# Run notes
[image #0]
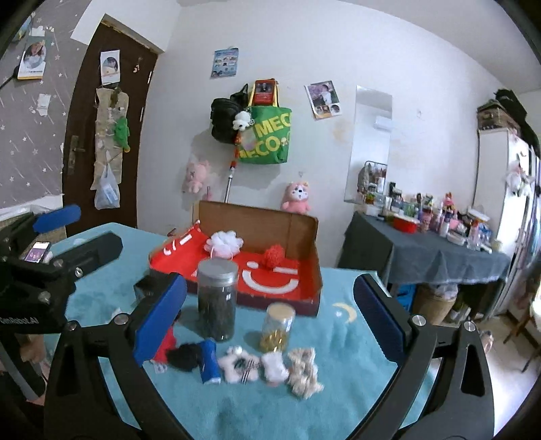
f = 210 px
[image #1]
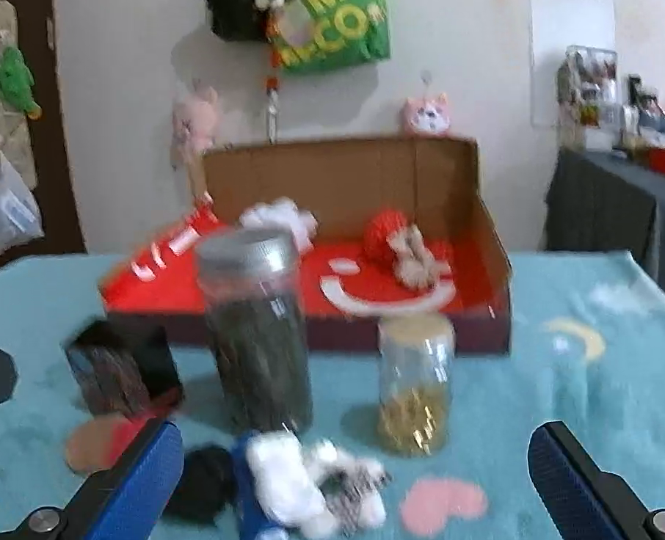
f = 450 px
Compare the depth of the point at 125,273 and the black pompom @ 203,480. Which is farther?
The point at 125,273
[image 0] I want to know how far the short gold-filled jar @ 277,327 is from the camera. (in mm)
248 millimeters
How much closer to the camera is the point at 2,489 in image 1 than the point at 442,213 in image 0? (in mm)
919 millimeters
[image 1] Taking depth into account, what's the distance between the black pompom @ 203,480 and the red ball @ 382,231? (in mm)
349 millimeters
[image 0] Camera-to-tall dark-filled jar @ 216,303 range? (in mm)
254 millimeters
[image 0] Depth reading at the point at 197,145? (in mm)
1466 millimeters
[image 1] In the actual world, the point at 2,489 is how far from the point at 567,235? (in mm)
1346 millimeters
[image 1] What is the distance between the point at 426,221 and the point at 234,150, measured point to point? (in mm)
262 millimeters
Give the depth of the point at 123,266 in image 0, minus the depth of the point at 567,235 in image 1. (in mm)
-774 millimeters
